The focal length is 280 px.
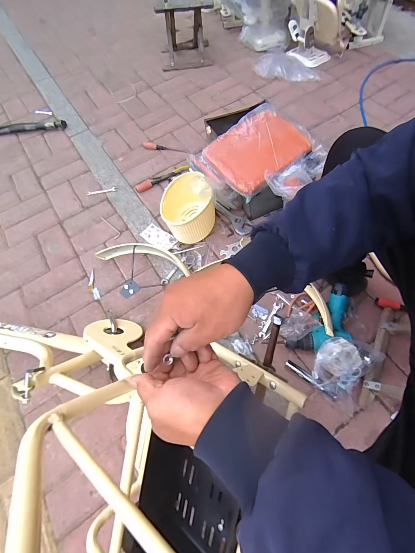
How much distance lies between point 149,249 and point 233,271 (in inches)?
28.09

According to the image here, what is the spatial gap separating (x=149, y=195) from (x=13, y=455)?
2.869ft

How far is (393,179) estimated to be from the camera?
0.894ft

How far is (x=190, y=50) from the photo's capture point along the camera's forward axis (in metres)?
1.472

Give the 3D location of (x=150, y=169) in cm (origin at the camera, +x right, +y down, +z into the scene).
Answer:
(-23.6, -46.3, 118.6)

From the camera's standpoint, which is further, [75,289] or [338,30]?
[338,30]

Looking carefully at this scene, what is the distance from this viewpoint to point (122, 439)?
754mm

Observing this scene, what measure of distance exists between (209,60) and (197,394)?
173.2 centimetres

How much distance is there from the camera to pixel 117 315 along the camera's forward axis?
89.8 cm

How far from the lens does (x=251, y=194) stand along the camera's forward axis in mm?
824

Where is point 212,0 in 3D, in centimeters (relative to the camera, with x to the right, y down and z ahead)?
(3.1, -140.6, 131.6)

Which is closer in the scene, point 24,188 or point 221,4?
point 24,188

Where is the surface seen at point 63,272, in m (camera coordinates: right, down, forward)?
(-0.477, -0.021, 0.996)

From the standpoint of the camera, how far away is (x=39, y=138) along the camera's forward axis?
129.8 centimetres

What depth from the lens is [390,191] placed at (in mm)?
282

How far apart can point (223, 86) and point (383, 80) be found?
0.774 metres

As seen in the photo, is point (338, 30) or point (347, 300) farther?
point (338, 30)

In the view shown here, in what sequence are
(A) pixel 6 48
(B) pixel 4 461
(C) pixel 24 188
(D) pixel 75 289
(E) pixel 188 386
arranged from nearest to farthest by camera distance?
(E) pixel 188 386 < (B) pixel 4 461 < (D) pixel 75 289 < (C) pixel 24 188 < (A) pixel 6 48

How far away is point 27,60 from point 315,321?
1982 millimetres

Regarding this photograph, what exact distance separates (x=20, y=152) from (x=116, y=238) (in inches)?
26.50

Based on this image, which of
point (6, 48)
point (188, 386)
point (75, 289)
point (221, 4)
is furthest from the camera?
point (6, 48)

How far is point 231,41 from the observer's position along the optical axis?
149.1 centimetres

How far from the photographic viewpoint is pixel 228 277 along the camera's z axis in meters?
0.291
